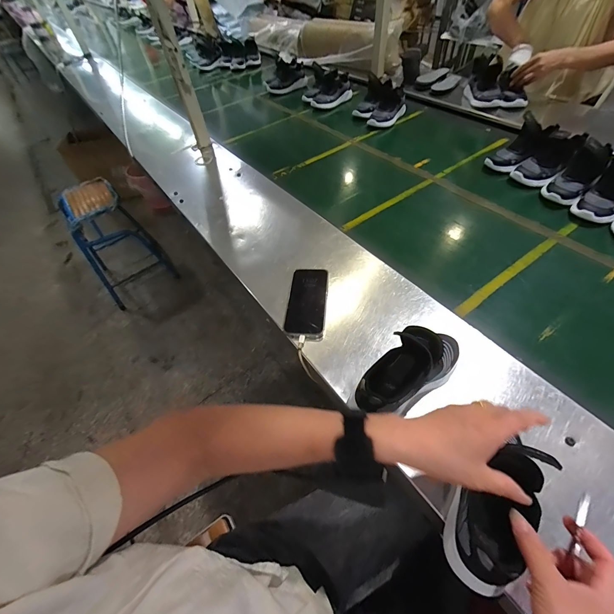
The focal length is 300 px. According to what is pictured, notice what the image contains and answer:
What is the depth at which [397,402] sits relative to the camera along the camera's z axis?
0.401m

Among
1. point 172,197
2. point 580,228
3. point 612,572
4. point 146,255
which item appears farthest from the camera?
point 146,255

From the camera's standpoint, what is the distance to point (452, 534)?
1.122ft

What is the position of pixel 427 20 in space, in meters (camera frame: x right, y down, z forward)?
(0.738, -1.745, 1.825)

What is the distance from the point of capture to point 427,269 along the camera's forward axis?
736 millimetres

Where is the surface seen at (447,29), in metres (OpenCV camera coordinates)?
(0.767, -1.517, 1.634)

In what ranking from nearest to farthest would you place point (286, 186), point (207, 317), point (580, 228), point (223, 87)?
point (580, 228) → point (286, 186) → point (207, 317) → point (223, 87)

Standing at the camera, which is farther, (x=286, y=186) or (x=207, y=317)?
(x=207, y=317)

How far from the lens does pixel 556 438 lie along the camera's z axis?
0.416 meters

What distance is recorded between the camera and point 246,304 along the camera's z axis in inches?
53.84

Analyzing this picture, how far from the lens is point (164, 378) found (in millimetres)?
1258

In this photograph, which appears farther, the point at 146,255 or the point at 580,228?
the point at 146,255

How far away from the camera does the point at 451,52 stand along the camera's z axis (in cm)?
186.3

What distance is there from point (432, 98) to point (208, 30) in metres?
1.098

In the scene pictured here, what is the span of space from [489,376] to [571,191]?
0.528m

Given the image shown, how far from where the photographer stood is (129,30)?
1537mm

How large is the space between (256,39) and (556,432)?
1653mm

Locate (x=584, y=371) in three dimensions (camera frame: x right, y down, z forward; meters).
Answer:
(0.456, 0.106, 0.493)

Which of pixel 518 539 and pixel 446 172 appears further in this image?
pixel 446 172

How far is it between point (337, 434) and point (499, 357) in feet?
1.191

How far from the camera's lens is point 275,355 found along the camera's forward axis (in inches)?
50.26

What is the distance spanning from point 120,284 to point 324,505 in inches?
58.60

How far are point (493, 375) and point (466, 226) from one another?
40.4 cm
